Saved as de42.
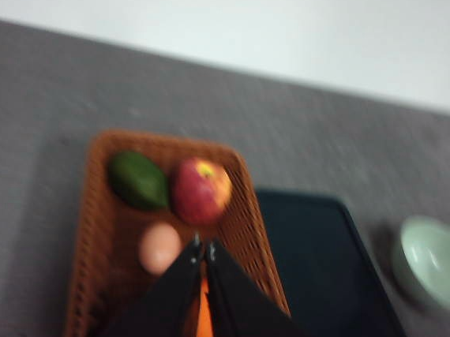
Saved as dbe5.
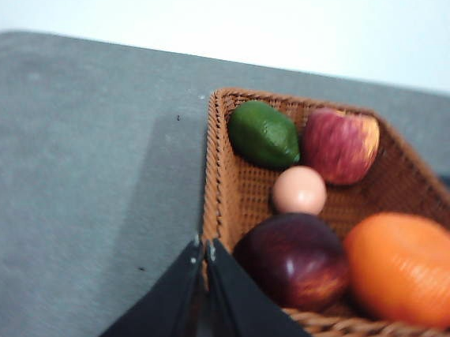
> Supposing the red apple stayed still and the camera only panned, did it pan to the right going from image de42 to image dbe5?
no
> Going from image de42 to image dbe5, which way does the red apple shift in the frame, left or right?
right
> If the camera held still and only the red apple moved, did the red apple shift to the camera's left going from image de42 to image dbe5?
no
